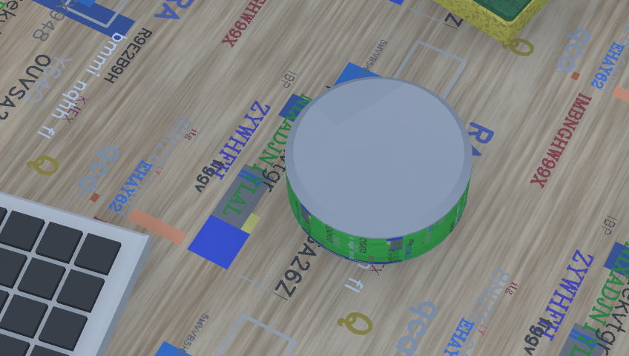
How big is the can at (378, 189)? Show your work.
True size ≈ 8.8 cm
Opposite edges: (378, 76), (378, 264)
Size in the image = 264 − 76 = 188 px
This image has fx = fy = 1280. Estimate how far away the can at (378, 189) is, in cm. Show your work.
Depth = focal length × true size ÷ size in the image = 1280 × 8.8 ÷ 188 = 59.9 cm
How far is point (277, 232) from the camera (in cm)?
59.8
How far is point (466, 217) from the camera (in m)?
0.599
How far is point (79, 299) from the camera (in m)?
0.565
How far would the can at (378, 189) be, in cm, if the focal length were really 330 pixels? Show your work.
Depth = focal length × true size ÷ size in the image = 330 × 8.8 ÷ 188 = 15.4 cm
